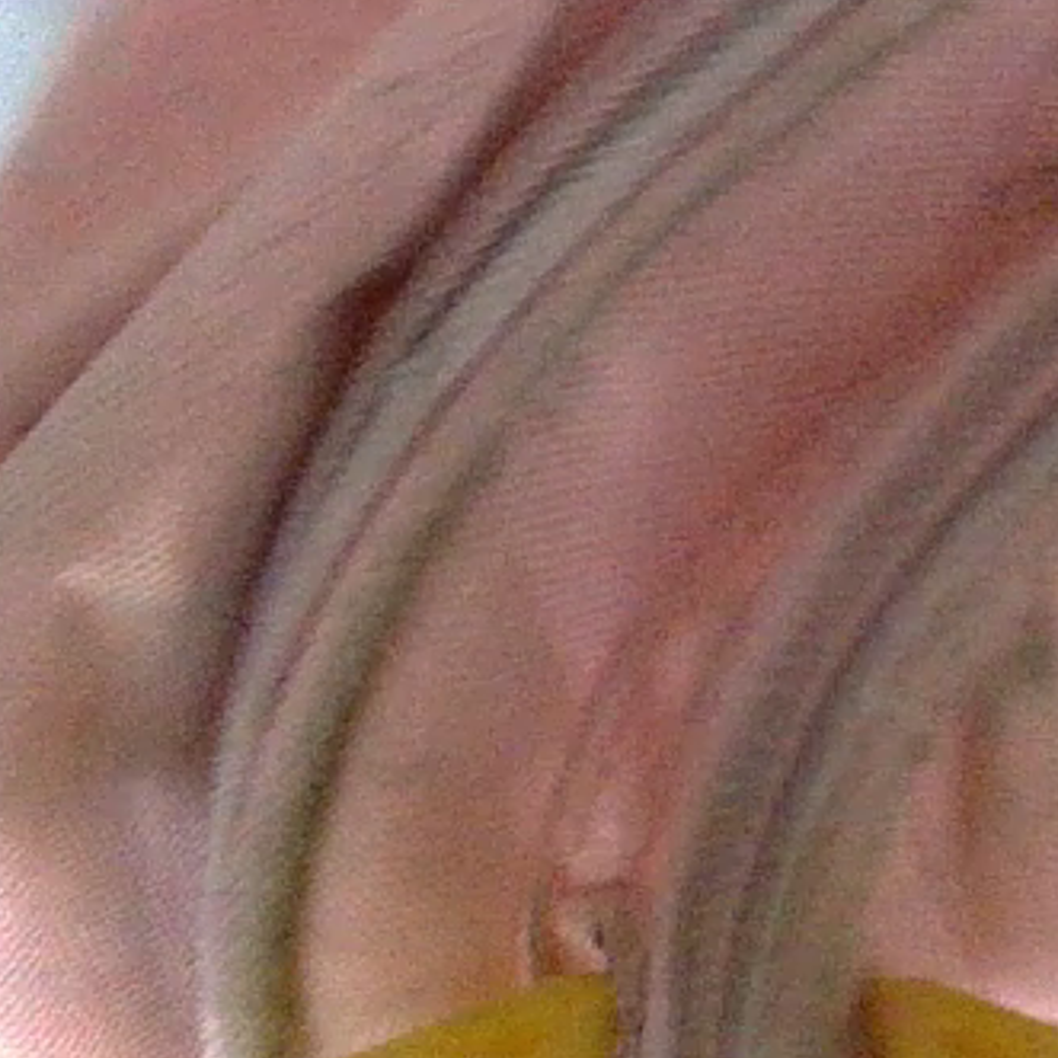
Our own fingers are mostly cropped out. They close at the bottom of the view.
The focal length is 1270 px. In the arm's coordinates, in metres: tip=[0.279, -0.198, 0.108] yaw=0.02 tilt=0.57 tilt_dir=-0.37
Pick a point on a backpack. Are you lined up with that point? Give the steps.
Backpack: at (353, 612)
Where the gripper would land: (732, 1033)
Offset right in the picture ≈ -0.014 m
Offset up in the picture ≈ 0.022 m
Picture right, in the arm's axes = (cos(yaw), sin(yaw)) = (cos(0.02), sin(0.02)) = (1.000, 0.020)
Picture up, in the arm's axes = (-sin(yaw), cos(yaw)) = (-0.020, 1.000)
Move = offset right × picture right + offset up × picture up = -0.014 × (1.000, 0.020) + 0.022 × (-0.020, 1.000) = (-0.014, 0.022) m
Goal = tip + move = (0.279, -0.198) + (-0.014, 0.022) = (0.265, -0.176) m
Distance to move = √((-0.014)² + 0.022²) = 0.026 m
Lined up (within 0.02 m)? 0.026 ≥ 0.02, so no
